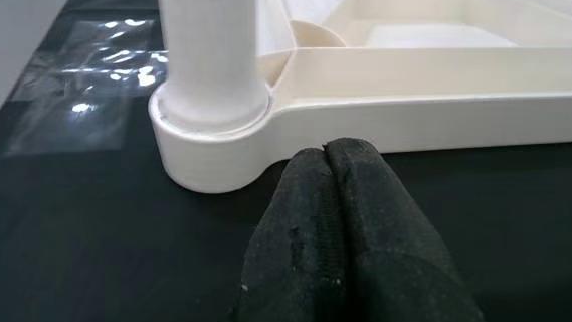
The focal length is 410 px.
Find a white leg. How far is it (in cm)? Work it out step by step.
Position in the image: (213, 94)
Edges: (161, 7), (254, 3)
Size in the image = √((254 − 161)² + (7 − 3)²) = 93 px
True size ≈ 3.5 cm
Depth = focal length × true size / size in the image = 410 × 3.5 / 93 = 15.4 cm
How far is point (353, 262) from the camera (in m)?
0.06
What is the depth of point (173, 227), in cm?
18.8
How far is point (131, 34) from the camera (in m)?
0.32
